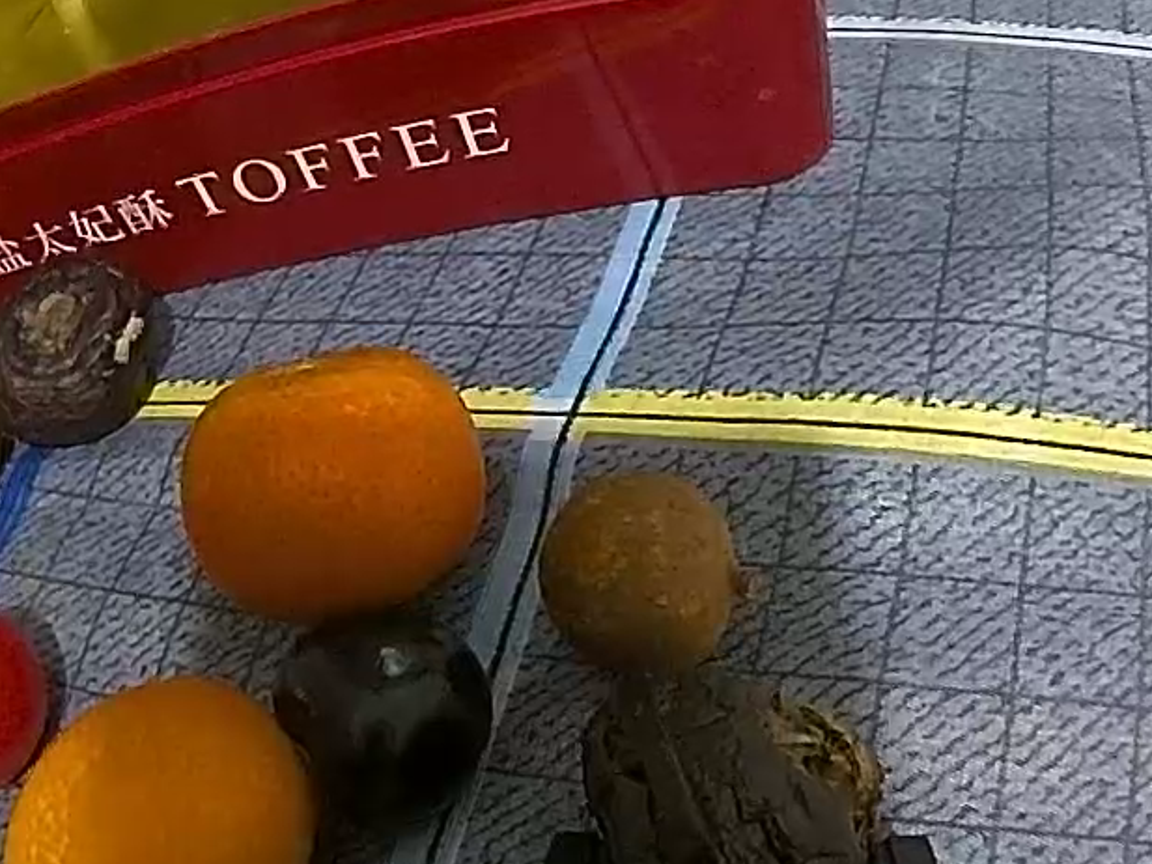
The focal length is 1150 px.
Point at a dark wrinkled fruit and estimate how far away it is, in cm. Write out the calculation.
Location: (727, 795)
Edges: (597, 825), (866, 851)
Size in the image = √((866 - 597)² + (851 - 825)²) = 270 px
Actual size ≈ 2.7 cm
Depth = focal length × actual size / size in the image = 1150 × 2.7 / 270 = 11.5 cm
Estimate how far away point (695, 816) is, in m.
0.110
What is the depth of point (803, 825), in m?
0.110
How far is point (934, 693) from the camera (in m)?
0.142
